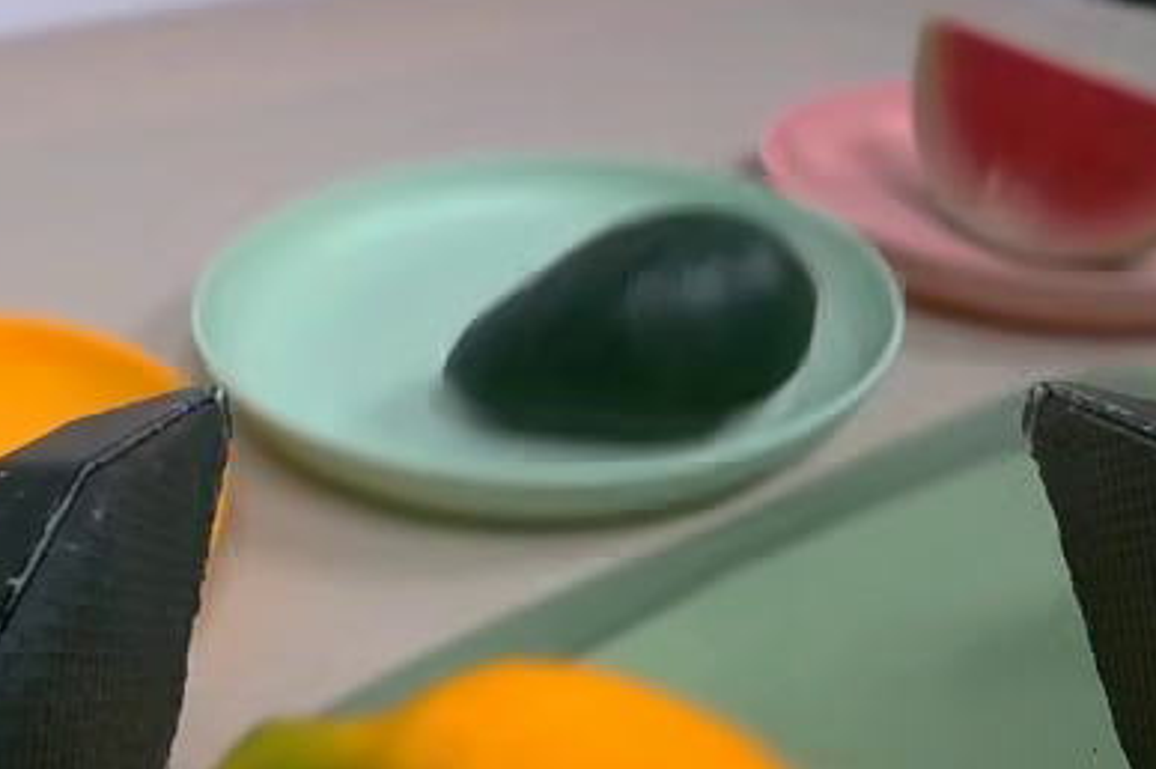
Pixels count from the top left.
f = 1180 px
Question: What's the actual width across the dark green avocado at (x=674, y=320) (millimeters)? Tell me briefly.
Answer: The dark green avocado at (x=674, y=320): about 56 mm.

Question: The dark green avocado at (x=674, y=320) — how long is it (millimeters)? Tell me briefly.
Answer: Roughly 84 mm.

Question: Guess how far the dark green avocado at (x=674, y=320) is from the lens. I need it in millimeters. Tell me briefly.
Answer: About 279 mm.

